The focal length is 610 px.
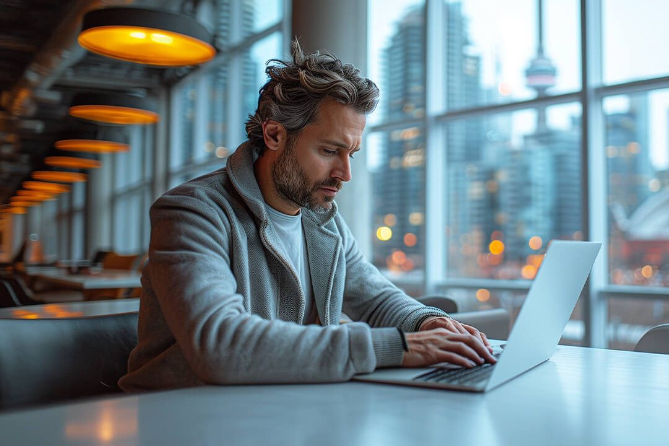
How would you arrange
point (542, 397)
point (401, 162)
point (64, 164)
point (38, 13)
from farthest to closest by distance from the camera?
point (64, 164) > point (38, 13) > point (401, 162) > point (542, 397)

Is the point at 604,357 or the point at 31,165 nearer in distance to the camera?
the point at 604,357

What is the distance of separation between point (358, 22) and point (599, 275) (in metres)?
2.71

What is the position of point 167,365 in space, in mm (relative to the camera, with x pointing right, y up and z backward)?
(-359, -307, -1321)

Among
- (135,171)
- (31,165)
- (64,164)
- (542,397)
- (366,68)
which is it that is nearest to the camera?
(542,397)

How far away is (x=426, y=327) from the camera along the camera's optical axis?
1.55 meters

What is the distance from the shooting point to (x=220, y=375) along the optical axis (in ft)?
3.56

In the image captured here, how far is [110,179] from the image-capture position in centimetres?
1435

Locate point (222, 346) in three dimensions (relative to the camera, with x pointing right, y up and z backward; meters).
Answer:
(-0.20, -0.22, -1.09)

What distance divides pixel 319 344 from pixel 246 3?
816 cm

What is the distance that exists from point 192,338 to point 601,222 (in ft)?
13.0

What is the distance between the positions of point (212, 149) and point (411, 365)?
8.47 m

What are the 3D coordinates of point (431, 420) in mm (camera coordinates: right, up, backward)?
(138, -283, -878)

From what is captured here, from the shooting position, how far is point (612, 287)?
443 cm

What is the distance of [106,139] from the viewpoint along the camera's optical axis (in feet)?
28.8

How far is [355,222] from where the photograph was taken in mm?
5133

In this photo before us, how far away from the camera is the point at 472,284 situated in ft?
17.6

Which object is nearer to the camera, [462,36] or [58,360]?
[58,360]

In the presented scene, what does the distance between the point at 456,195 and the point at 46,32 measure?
608 centimetres

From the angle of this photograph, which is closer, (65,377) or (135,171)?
(65,377)

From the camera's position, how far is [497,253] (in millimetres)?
5352

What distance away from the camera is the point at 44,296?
5.66 metres

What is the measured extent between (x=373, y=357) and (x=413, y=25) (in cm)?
539
